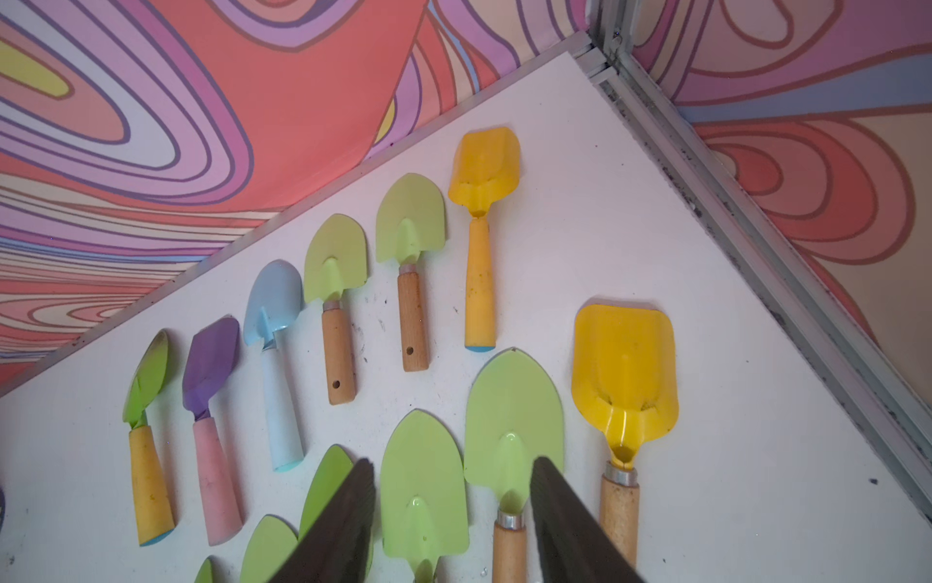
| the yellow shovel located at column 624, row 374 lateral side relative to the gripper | Right. |
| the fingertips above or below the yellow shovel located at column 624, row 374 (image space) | Below. |
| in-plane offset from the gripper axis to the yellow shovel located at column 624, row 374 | 12 cm right; 6 cm down. |
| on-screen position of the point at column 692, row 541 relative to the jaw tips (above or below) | Below. |
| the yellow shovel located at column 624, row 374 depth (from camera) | 22 cm. |
